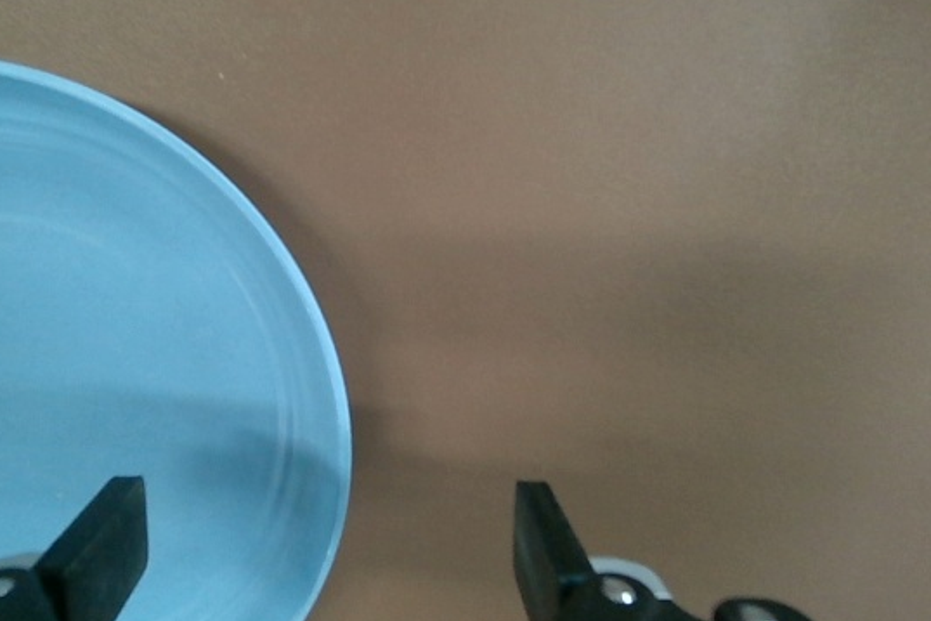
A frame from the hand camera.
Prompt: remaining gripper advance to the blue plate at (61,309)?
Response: Approx. 2.6 cm.

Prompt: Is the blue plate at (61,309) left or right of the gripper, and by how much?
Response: Close to 7.7 cm to the left.

